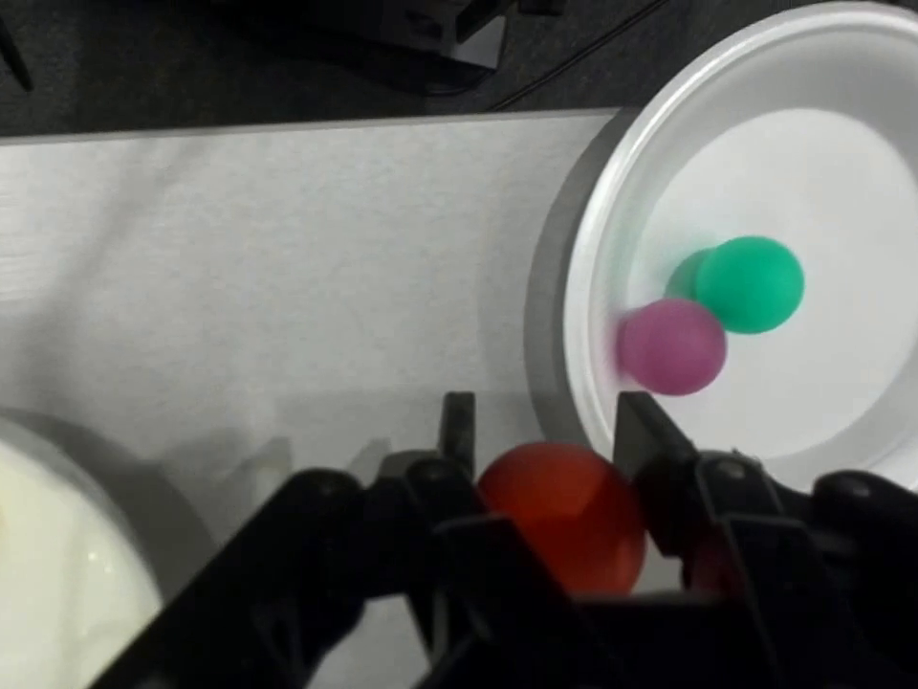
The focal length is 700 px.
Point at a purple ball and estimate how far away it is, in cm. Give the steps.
Location: (672, 346)
Endpoints: (613, 347), (727, 347)
Size in pixels = 727 - 613 = 114 px
Physical size ≈ 4.4 cm
Distance from the camera = focal length * physical size / size in pixels = 700 * 4.4 / 114 = 27.0 cm
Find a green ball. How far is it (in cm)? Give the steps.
Location: (751, 285)
Endpoints: (715, 248), (787, 318)
Size in pixels = sqrt((787 - 715)^2 + (318 - 248)^2) = 100 px
Physical size ≈ 3.8 cm
Distance from the camera = focal length * physical size / size in pixels = 700 * 3.8 / 100 = 26.6 cm
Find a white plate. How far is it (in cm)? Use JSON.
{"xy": [839, 211], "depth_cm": 31.0}
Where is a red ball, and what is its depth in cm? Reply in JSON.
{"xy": [572, 521], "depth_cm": 14.9}
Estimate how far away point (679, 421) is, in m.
0.314
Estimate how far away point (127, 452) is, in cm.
26.9
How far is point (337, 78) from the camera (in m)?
1.015
